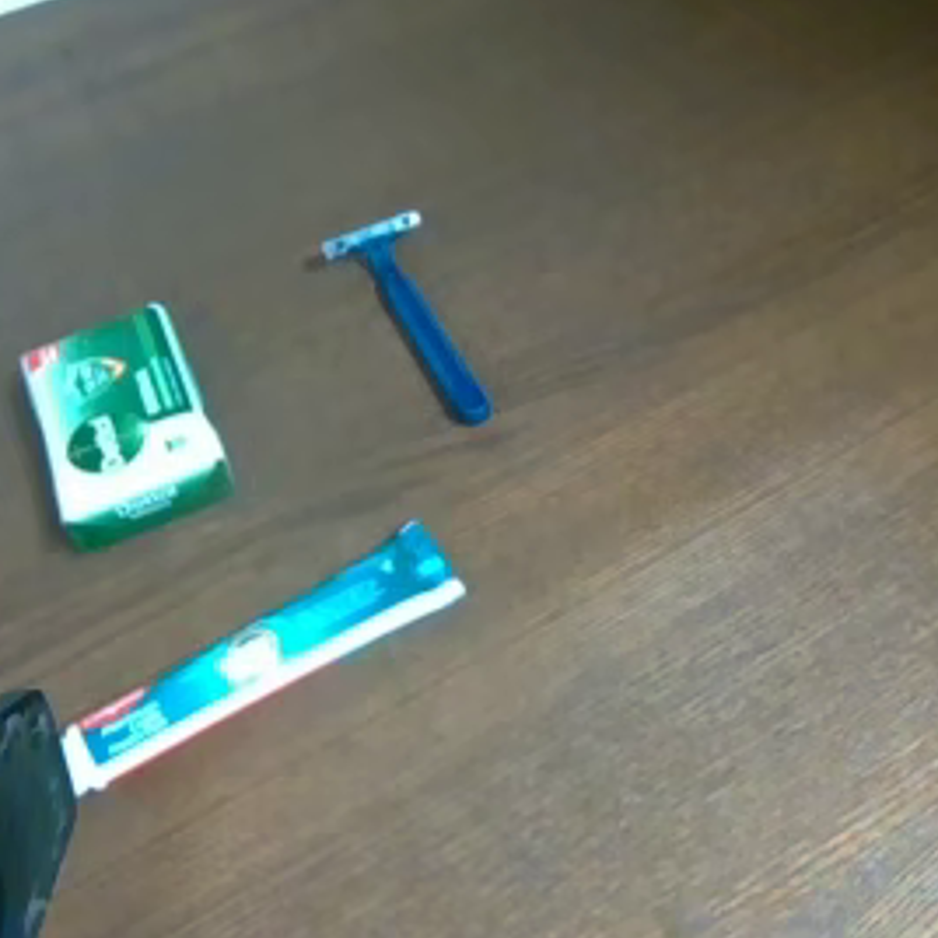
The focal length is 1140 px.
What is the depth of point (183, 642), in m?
0.382
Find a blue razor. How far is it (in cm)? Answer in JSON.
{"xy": [365, 243], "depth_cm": 50.0}
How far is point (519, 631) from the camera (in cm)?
38.3
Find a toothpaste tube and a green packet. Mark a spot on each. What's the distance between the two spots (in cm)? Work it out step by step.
Toothpaste tube: at (397, 586), depth ≈ 38.4 cm
Green packet: at (134, 449), depth ≈ 40.2 cm
Difference across the image ≈ 10.6 cm
Depth difference = 40.2 − 38.4 = 1.8 cm
Total distance = √(difference across the image² + depth difference²) = √(10.6² + 1.8²) = 10.8 cm
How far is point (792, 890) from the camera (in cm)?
32.6
